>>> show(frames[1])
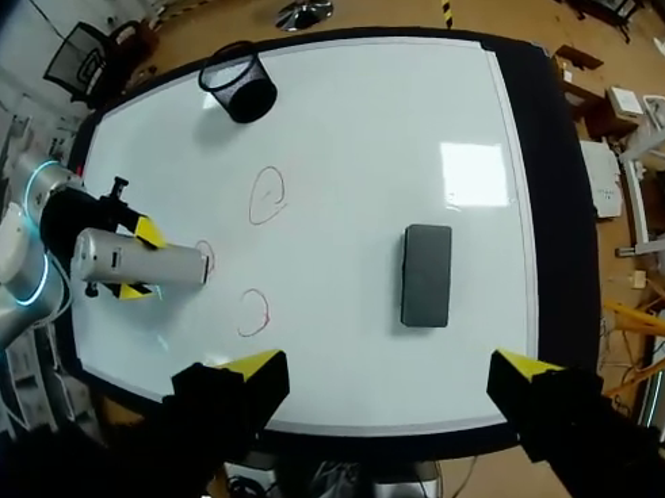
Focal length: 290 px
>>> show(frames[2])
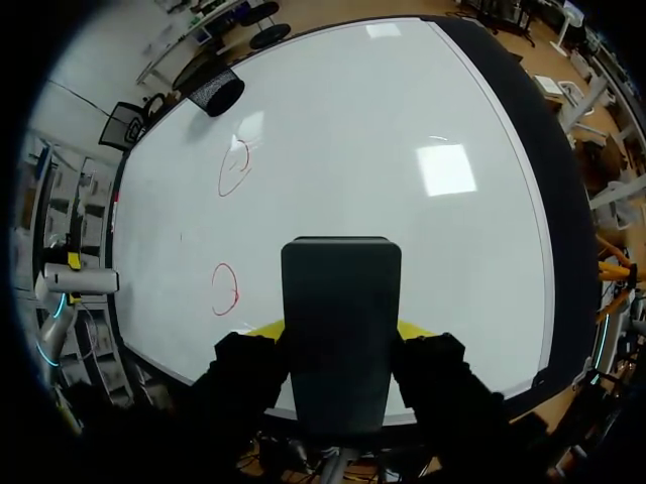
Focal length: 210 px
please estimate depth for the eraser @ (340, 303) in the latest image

Close to 8.4 centimeters.

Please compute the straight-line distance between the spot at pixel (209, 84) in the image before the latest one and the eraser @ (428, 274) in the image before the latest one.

My estimate is 36.5 centimeters.

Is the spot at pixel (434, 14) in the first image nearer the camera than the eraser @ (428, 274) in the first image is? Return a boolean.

false

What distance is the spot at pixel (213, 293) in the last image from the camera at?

Its depth is about 22.3 centimeters.

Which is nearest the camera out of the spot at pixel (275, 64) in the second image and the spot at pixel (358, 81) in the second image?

The spot at pixel (358, 81) in the second image is nearer.

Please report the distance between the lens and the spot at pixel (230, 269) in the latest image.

21.9 centimeters or so.

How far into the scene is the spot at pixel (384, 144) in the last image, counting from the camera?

I'd estimate 19.0 centimeters.

